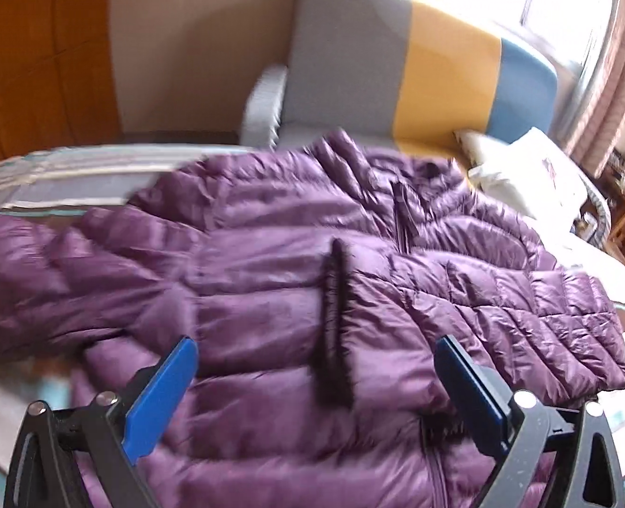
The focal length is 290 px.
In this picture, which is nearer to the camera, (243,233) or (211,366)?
(211,366)

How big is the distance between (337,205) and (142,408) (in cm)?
21.8

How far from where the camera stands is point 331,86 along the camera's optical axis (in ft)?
2.724

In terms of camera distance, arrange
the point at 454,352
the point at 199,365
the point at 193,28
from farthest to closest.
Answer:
1. the point at 193,28
2. the point at 199,365
3. the point at 454,352

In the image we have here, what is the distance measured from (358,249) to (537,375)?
17.9 cm

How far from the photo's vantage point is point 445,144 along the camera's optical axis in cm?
94.5

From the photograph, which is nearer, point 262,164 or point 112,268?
point 112,268

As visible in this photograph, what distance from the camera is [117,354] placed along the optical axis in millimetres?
135

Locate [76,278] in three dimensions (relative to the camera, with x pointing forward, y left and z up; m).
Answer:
(0.148, 0.161, -0.016)

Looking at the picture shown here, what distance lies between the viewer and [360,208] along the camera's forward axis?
0.848ft

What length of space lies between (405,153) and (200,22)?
3.456ft

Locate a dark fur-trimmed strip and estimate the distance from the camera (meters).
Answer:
[336, 319], 0.173 meters

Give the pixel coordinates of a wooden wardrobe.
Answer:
(32,60)

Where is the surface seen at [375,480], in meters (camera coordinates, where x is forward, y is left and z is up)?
(0.112, -0.032, -0.116)

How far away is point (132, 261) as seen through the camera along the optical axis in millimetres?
173

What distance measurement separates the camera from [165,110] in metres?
1.207

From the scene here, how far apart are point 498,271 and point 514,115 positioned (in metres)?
1.035

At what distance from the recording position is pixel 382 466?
12.0 cm

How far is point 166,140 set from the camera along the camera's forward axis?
1245 mm
